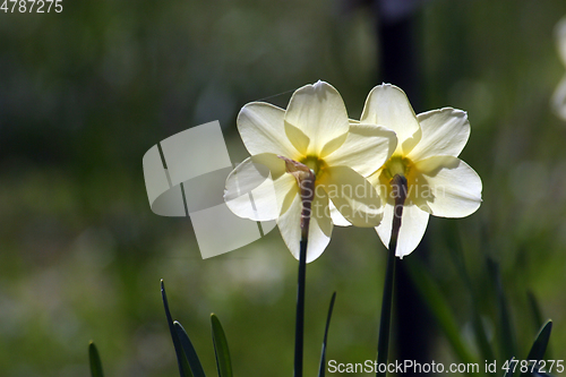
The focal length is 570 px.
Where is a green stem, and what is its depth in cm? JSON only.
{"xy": [389, 275], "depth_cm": 23.2}
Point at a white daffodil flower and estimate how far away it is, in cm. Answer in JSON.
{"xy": [317, 152], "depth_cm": 26.7}
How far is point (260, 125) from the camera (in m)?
0.260
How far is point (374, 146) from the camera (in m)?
0.254
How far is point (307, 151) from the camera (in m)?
0.268
